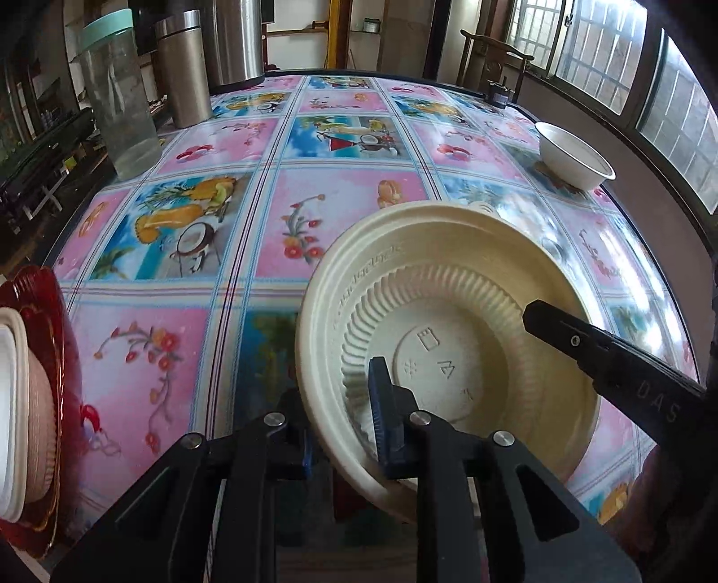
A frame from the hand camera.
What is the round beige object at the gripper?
A disposable bowl
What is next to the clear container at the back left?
A metal bottle is next to the clear container.
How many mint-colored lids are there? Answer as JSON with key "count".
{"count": 1}
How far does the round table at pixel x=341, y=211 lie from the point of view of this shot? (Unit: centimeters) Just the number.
20
